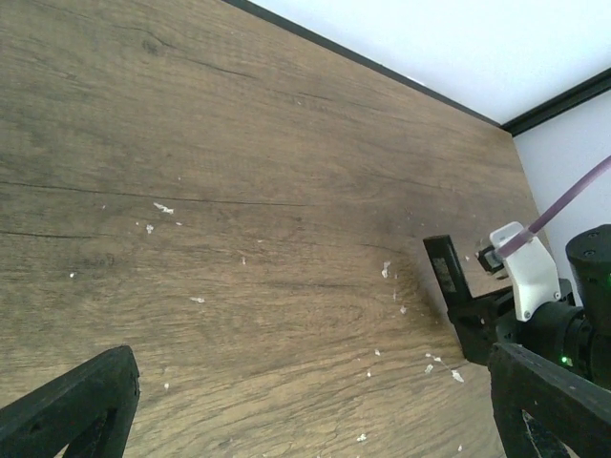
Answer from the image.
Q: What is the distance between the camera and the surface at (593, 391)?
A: Around 2.7 inches
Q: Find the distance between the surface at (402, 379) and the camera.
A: Around 14.3 inches
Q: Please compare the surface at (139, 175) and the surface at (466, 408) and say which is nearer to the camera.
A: The surface at (139, 175)
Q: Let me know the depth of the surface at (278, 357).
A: Around 11.4 inches
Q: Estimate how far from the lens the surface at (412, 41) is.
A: Around 20.9 inches
